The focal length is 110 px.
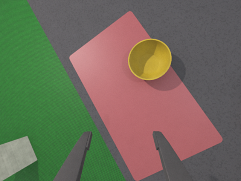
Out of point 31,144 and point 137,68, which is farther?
point 31,144

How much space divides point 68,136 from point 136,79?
1240 mm

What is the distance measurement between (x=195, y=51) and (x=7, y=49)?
2237 millimetres

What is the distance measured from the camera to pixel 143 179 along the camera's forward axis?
0.322m

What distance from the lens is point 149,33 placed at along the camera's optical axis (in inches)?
13.52

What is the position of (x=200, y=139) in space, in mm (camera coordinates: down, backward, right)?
(133, -296, 221)

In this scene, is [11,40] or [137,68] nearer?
[137,68]

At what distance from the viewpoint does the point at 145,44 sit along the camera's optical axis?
0.314 m

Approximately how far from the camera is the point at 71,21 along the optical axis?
1.344ft

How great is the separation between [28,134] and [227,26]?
1.957 m

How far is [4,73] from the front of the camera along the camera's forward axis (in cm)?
151.4

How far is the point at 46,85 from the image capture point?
1348mm

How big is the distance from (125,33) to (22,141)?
5.581 feet

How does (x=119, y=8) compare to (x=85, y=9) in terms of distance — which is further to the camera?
(x=85, y=9)

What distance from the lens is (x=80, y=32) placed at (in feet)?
1.306

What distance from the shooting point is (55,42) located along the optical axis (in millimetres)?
420

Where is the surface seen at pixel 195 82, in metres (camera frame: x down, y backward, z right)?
(-0.022, -0.307, 0.215)
